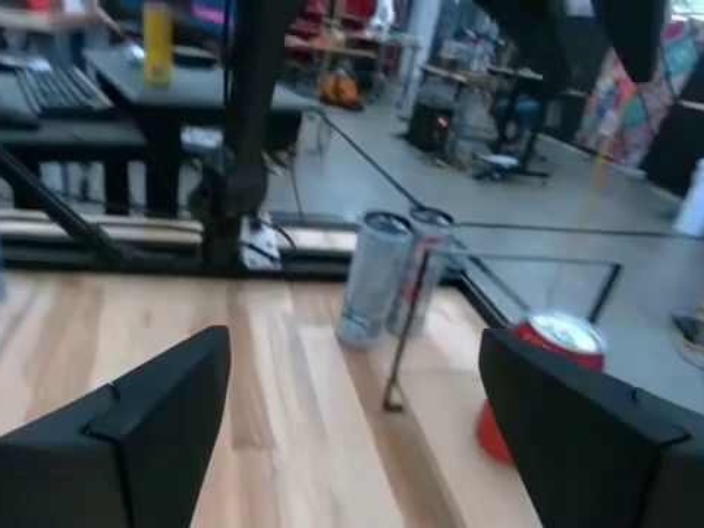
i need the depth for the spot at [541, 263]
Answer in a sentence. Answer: It's about 314 centimetres away.
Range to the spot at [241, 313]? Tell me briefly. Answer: About 58 centimetres.
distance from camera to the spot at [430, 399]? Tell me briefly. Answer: Depth: 44 centimetres.
